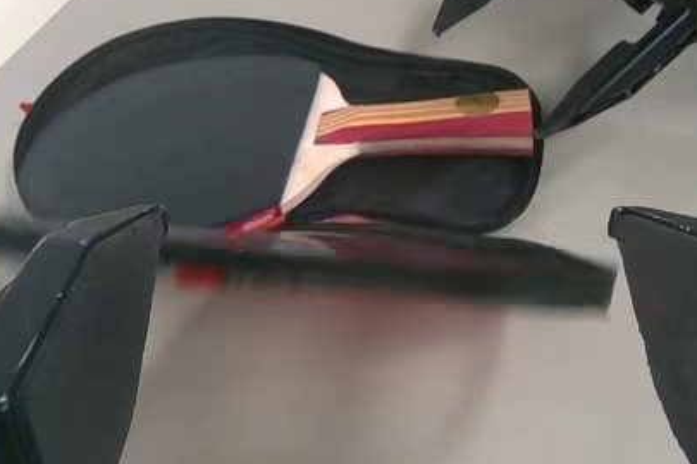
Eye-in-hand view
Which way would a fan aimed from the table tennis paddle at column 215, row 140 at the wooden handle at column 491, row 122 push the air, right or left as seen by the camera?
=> Right.
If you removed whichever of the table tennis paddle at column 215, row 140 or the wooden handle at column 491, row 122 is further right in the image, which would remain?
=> The table tennis paddle.
